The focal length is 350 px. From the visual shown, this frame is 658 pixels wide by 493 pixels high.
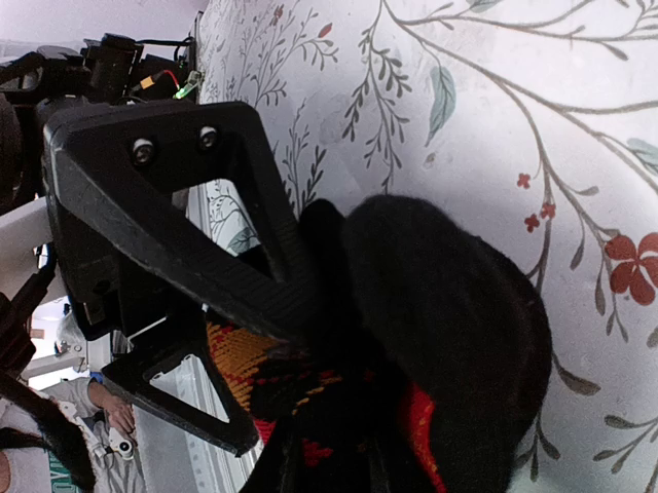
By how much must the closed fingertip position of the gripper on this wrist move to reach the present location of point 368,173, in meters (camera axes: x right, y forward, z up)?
(0.012, 0.026, 0.077)

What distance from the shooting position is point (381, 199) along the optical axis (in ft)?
0.35

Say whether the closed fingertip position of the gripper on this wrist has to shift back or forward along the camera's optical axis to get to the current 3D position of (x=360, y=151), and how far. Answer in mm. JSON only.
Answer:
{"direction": "forward", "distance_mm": 30}

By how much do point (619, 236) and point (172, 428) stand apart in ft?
1.22

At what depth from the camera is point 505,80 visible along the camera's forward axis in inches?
3.13

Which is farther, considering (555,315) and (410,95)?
(410,95)

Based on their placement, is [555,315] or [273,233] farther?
[273,233]

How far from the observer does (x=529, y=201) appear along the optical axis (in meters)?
0.07

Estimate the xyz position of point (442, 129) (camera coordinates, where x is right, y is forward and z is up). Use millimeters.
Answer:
(33, 96, 33)

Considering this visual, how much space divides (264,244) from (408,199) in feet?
0.14

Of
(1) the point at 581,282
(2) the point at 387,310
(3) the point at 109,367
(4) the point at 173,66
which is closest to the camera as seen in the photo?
(1) the point at 581,282

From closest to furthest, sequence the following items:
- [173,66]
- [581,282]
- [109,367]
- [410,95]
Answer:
1. [581,282]
2. [410,95]
3. [109,367]
4. [173,66]

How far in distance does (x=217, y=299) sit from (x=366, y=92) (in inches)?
3.72

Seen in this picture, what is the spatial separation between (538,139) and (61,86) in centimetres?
24.1

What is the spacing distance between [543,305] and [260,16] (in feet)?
0.90

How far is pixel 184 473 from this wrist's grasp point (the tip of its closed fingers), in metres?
0.27

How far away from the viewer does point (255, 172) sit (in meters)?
0.10

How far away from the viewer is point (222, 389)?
147 mm

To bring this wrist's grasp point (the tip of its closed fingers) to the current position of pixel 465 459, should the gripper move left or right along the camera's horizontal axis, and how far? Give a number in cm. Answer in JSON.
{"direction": "right", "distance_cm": 2.8}

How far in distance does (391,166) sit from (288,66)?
0.11 metres

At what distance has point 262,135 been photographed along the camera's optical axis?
0.10 meters

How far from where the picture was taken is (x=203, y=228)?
25.5 centimetres

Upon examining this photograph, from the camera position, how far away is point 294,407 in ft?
0.25

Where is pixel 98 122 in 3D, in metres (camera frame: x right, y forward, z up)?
(-0.057, 0.070, 0.030)

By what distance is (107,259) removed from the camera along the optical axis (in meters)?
0.10

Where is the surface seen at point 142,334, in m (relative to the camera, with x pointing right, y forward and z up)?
(-0.094, 0.154, -0.045)

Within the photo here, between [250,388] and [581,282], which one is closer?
[581,282]
